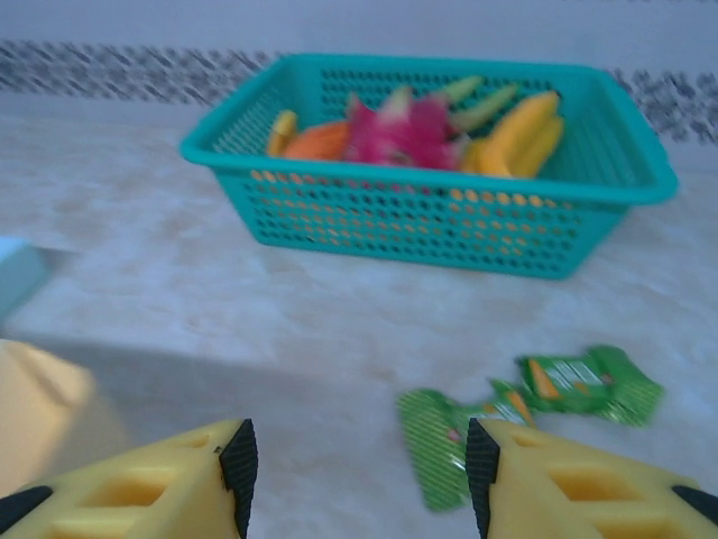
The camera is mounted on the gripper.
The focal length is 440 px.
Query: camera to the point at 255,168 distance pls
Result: It's 30.9 centimetres away.
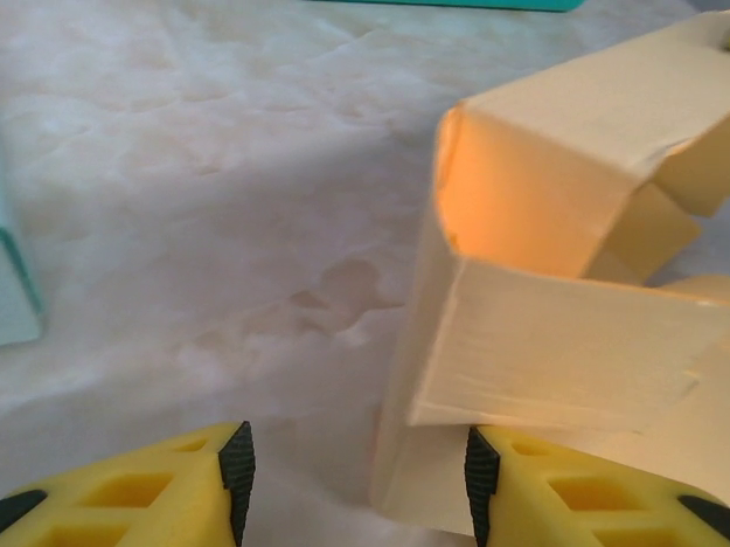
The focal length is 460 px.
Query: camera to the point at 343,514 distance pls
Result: It's 13.4 centimetres away.
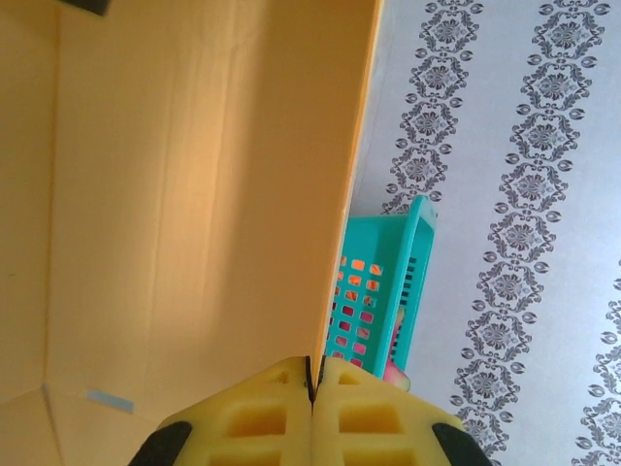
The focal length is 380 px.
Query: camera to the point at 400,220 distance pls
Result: It's 24.3 centimetres away.
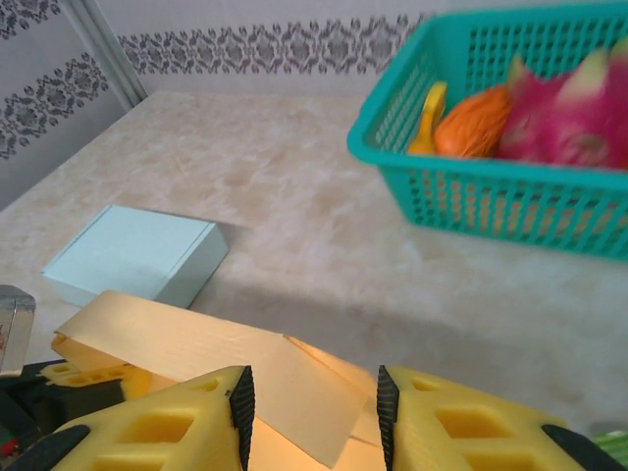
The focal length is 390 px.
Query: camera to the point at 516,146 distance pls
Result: It's 30.4 centimetres away.
